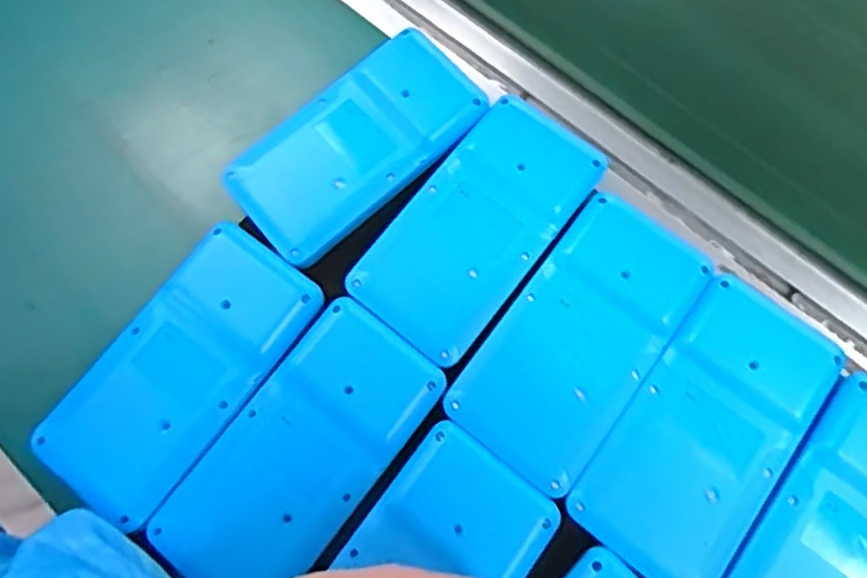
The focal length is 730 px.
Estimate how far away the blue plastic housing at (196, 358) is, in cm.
35.2
